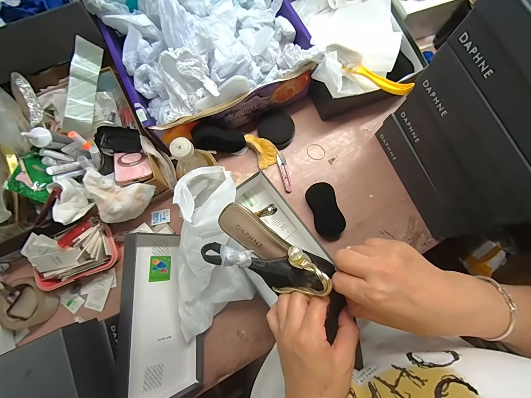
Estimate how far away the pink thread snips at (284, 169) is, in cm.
64.2
